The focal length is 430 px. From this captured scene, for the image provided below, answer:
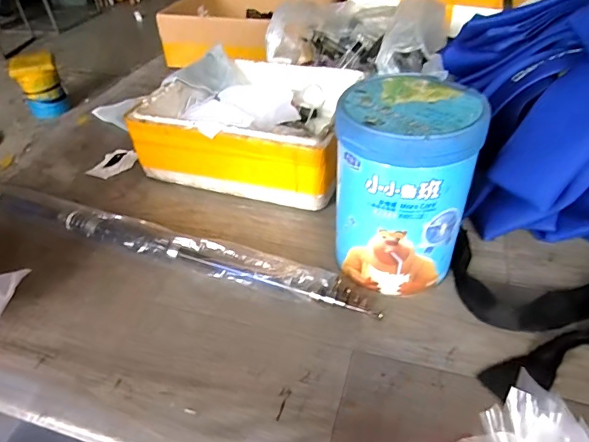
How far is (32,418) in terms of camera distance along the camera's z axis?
0.360 metres

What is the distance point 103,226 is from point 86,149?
0.241 m

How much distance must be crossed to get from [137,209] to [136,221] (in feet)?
0.316

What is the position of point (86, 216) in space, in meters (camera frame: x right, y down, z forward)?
(-0.250, -0.006, 0.518)

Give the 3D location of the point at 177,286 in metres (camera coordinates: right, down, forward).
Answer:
(-0.127, 0.072, 0.467)

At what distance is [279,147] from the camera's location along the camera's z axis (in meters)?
0.498

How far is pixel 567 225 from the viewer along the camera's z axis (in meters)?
0.465

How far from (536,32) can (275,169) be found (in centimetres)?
34.7

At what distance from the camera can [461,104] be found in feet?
1.199

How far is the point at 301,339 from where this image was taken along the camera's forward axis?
406 mm

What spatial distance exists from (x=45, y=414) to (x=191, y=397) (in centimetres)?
12.4

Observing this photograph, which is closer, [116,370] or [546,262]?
[116,370]

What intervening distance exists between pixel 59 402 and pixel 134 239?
0.182m

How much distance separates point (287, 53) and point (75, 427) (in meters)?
0.605

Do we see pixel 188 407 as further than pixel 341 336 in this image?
No

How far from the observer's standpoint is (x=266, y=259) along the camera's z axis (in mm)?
468

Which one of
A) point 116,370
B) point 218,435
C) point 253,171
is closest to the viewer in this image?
point 218,435

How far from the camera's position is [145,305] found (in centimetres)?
45.0

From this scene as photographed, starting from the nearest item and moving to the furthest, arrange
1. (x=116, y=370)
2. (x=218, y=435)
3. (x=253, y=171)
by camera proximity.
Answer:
(x=218, y=435) < (x=116, y=370) < (x=253, y=171)

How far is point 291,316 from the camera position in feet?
1.399

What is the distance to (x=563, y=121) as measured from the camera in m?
0.431

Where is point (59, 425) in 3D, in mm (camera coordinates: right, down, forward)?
(-196, 170, 359)

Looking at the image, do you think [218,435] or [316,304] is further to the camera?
[316,304]
